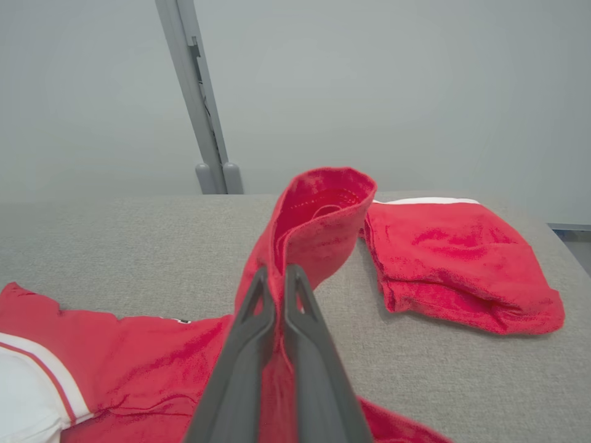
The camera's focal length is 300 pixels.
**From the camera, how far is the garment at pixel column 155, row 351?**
approx. 22.7cm

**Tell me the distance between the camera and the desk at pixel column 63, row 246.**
approx. 35.6cm

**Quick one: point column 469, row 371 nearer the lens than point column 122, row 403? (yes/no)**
no

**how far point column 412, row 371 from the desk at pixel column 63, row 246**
approx. 40.8cm

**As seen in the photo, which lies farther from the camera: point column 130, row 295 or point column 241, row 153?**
point column 241, row 153

